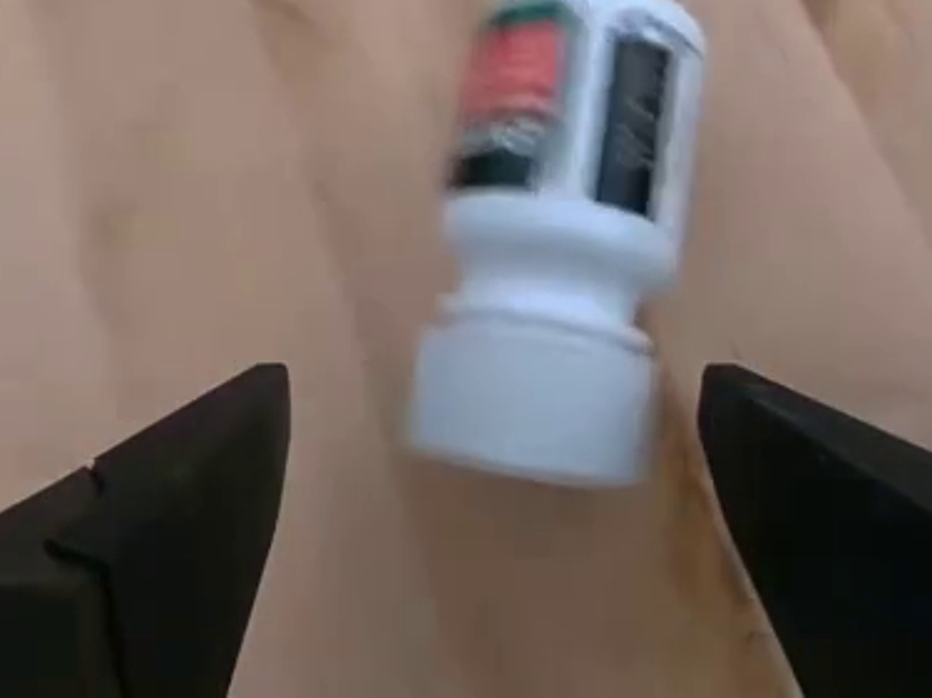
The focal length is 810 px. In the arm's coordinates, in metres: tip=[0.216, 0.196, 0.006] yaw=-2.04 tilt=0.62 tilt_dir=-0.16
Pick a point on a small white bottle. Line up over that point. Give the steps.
Small white bottle: pixel (580, 90)
Where the gripper would land: (506, 392)
Gap right in the picture ≈ 0.012 m
Gap up in the picture ≈ 0.039 m
Picture right, in the arm's axes = (cos(yaw), sin(yaw)) = (cos(-2.04), sin(-2.04)) = (-0.452, -0.892)
Picture up, in the arm's axes = (-sin(yaw), cos(yaw)) = (0.892, -0.452)
Move = gap right × picture right + gap up × picture up = 0.012 × (-0.452, -0.892) + 0.039 × (0.892, -0.452) = (0.029, -0.028) m
Target = tip + move = (0.216, 0.196) + (0.029, -0.028) = (0.245, 0.168) m
Distance to move = √(0.029² + (-0.028)²) = 0.040 m
Lined up before the move (within 0.02 m)? 0.040 ≥ 0.02, so no
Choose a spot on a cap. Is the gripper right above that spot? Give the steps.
Cap: pixel (530, 386)
Where the gripper would land: (506, 392)
Gap right in the picture ≈ 0.004 m
Gap up in the picture ≈ 0.000 m
Picture right, in the arm's axes = (cos(yaw), sin(yaw)) = (cos(-2.04), sin(-2.04)) = (-0.452, -0.892)
Picture up, in the arm's axes = (-sin(yaw), cos(yaw)) = (0.892, -0.452)
Move = gap right × picture right + gap up × picture up = 0.004 × (-0.452, -0.892) + 0.000 × (0.892, -0.452) = (-0.002, -0.004) m
Target = tip + move = (0.216, 0.196) + (-0.002, -0.004) = (0.214, 0.192) m
Distance to move = √((-0.002)² + (-0.004)²) = 0.004 m
Lined up (within 0.02 m)? 0.004 < 0.02, so yes
